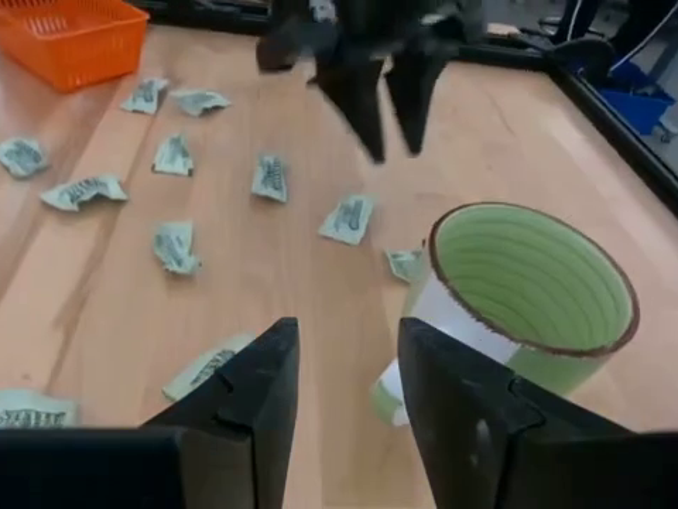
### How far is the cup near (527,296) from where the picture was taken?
24 cm

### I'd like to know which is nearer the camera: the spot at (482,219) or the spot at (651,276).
the spot at (482,219)

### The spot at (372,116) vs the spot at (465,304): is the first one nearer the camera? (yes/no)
no

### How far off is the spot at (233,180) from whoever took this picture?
37 cm

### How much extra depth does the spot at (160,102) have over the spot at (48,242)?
15 cm

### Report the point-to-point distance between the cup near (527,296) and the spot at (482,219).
5 cm

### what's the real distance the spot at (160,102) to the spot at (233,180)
14 cm

